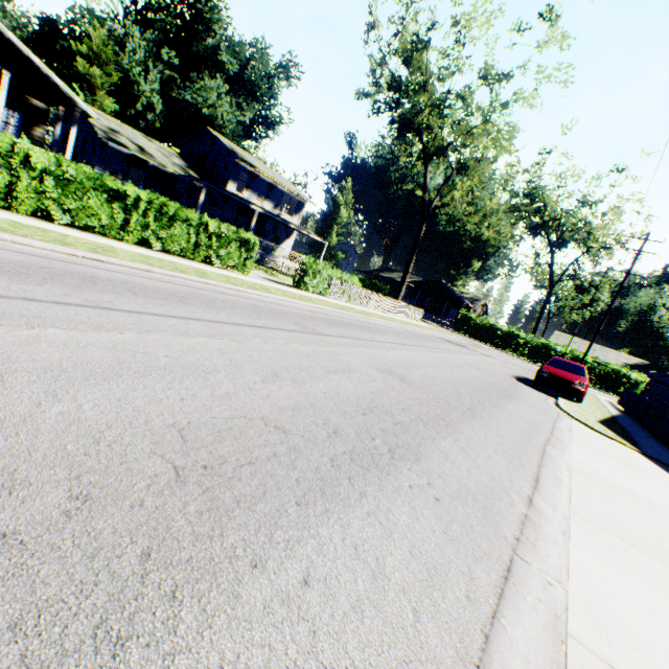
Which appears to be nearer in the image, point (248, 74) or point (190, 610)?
point (190, 610)

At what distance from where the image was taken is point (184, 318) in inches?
215

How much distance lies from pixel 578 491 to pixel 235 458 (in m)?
4.49

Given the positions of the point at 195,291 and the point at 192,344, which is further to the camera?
the point at 195,291

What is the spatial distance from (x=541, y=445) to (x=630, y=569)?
310 cm

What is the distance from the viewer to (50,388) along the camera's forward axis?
249cm

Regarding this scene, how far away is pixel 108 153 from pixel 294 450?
29168 millimetres

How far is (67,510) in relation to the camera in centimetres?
163

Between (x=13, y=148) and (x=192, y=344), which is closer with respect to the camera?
(x=192, y=344)

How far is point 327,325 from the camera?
403 inches

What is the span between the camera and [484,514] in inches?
117

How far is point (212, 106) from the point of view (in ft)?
125

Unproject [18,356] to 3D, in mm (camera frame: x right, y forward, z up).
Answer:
(-2570, 2719, -183)

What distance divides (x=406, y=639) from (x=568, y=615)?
1311 millimetres

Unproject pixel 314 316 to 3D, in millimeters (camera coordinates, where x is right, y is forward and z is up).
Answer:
(-680, 11156, 610)

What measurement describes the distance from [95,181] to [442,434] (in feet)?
36.9

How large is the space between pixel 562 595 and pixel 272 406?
2764 millimetres

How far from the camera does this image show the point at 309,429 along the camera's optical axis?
3354 millimetres

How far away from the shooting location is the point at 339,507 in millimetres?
2381

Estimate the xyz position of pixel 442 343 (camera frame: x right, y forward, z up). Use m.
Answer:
(6.34, 19.59, -0.52)

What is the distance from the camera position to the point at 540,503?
143 inches

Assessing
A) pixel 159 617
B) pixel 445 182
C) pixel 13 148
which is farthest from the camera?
pixel 445 182

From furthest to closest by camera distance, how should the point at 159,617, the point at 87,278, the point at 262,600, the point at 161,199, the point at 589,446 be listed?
the point at 161,199
the point at 589,446
the point at 87,278
the point at 262,600
the point at 159,617
